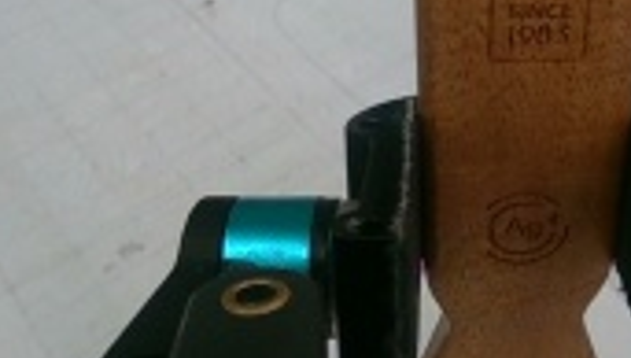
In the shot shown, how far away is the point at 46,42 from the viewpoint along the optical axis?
0.394m

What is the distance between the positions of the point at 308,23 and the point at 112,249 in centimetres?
14.2

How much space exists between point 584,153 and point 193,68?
0.978ft

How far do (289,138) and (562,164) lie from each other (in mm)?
251

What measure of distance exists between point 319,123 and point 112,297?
106mm

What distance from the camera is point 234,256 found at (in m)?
0.084

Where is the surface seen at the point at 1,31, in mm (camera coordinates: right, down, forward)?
(-146, -71, 403)

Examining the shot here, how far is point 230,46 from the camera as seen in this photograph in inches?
14.93

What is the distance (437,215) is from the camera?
0.311 ft

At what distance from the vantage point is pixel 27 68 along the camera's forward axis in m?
0.384

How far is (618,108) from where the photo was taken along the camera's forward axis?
86mm

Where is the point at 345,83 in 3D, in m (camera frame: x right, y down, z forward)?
(0.014, -0.043, 0.356)

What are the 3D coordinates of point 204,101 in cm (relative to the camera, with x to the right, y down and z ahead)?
(-4.6, -3.4, 35.8)

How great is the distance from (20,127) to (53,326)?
103mm

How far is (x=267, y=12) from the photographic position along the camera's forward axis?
0.393 metres

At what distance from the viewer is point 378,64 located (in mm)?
362

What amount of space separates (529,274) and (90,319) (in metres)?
0.227

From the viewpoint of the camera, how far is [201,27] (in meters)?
0.391
